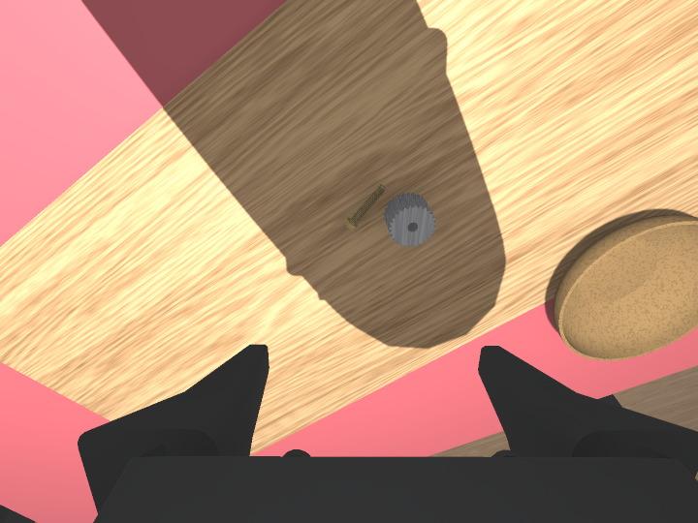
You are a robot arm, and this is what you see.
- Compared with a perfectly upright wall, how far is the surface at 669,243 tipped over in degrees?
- 65°
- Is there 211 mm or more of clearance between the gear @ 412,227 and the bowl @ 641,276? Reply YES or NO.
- NO
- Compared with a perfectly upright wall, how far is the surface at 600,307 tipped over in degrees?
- 67°
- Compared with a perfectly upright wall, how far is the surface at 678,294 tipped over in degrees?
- 48°
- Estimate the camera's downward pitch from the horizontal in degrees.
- 56°
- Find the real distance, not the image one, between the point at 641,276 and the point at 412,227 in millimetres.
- 225 mm
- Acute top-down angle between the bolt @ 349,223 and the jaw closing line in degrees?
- 52°
